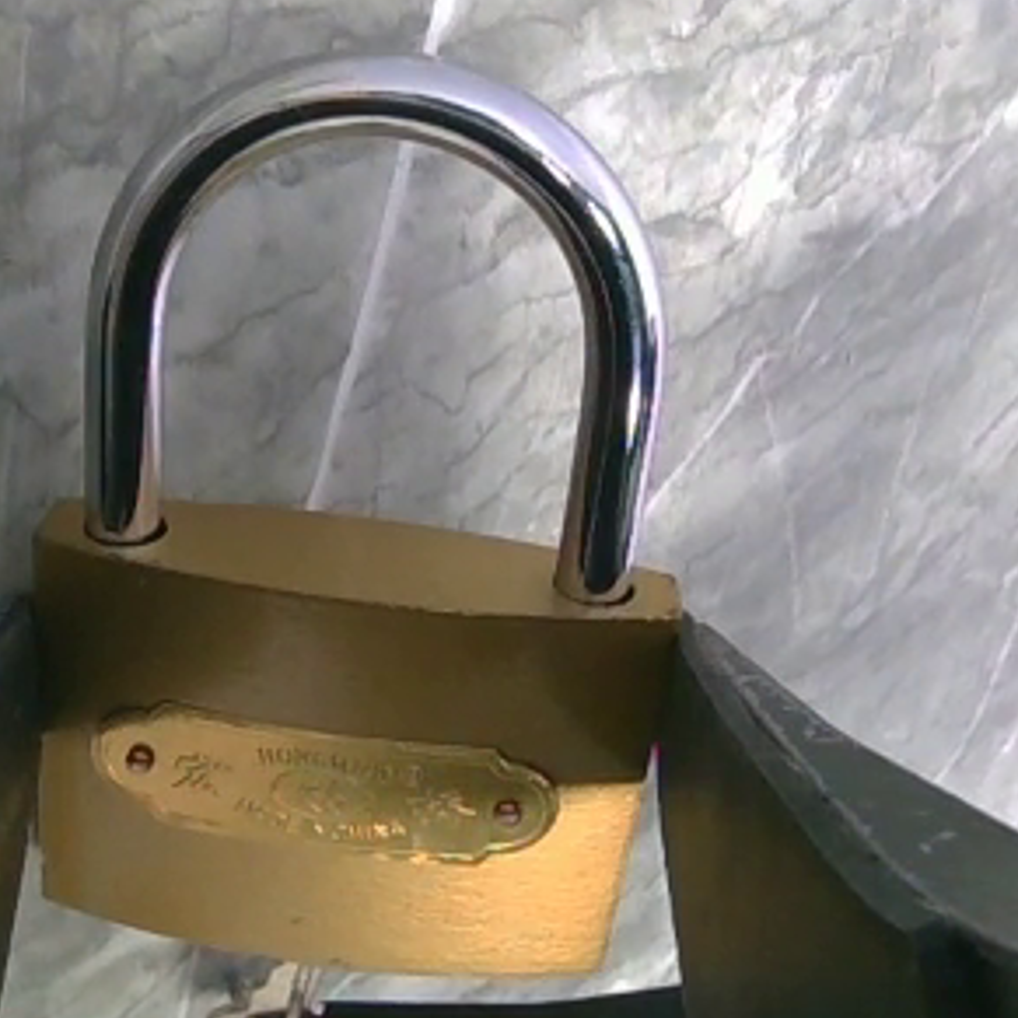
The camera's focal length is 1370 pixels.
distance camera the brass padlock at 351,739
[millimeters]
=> 140 mm
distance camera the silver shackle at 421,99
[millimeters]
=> 115 mm
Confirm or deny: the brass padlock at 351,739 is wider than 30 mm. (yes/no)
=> Yes
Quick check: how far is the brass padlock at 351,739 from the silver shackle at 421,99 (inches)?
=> 2.5 in
